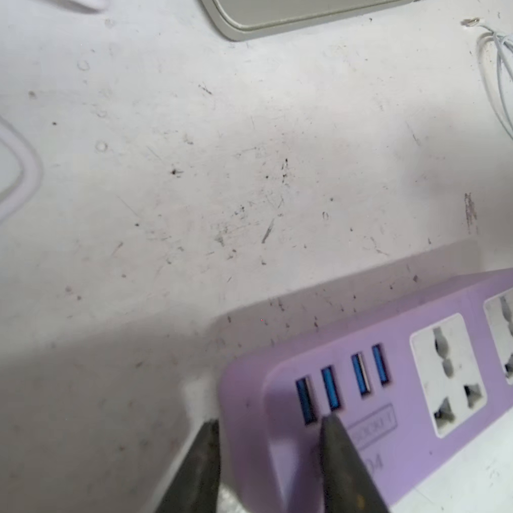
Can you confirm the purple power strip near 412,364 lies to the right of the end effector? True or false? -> True.
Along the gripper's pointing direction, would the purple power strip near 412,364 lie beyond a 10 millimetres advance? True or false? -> True.
